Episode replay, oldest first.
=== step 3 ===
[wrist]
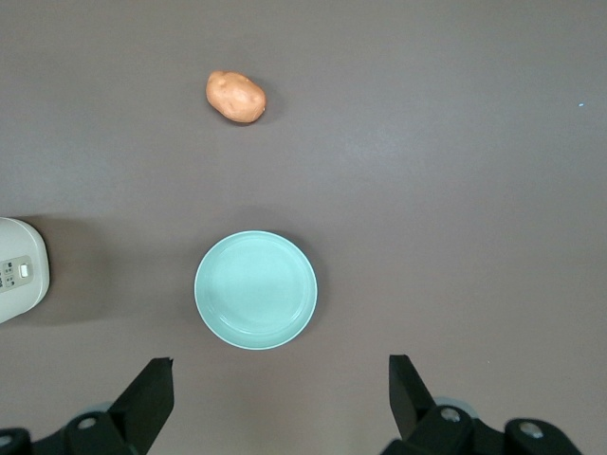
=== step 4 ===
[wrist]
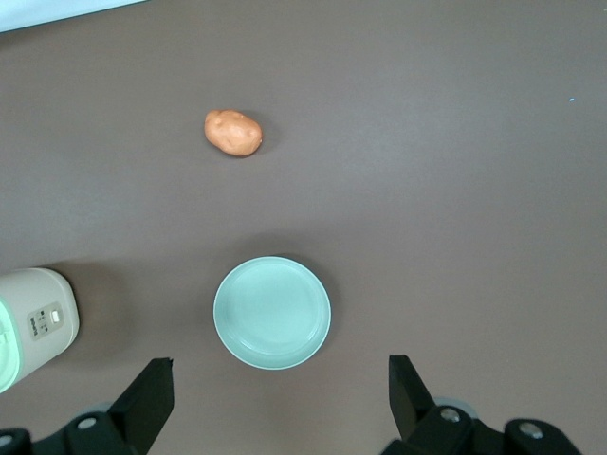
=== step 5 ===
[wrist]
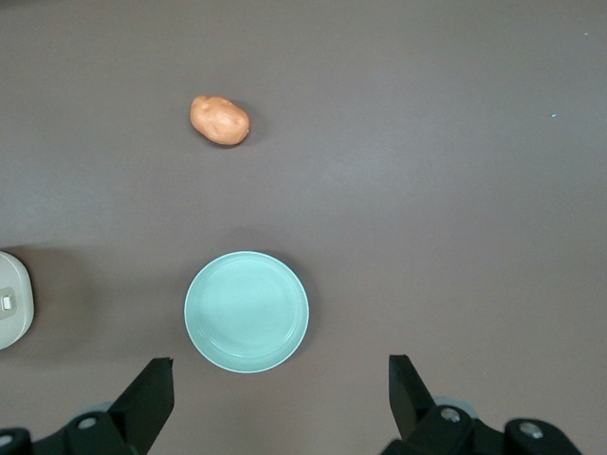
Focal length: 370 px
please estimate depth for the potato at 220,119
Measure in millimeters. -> 536 mm
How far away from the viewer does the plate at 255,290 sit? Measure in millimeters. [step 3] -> 610 mm
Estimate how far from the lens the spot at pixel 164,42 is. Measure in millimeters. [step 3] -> 571 mm
